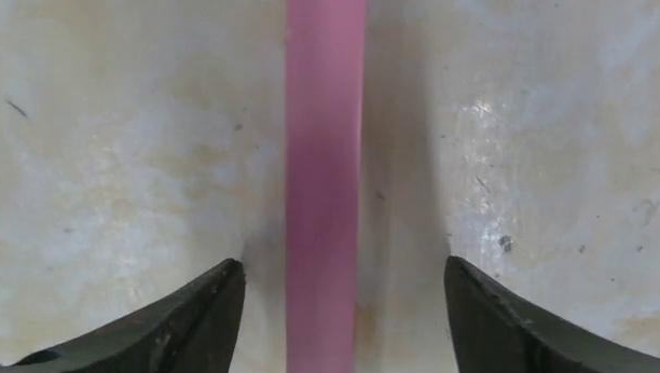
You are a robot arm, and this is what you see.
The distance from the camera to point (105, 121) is 145 millimeters.
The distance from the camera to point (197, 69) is 140 millimeters.
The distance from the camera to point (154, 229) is 152 millimeters.
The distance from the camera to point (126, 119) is 145 millimeters.
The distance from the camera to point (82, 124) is 146 millimeters.
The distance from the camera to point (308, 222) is 148 millimeters.
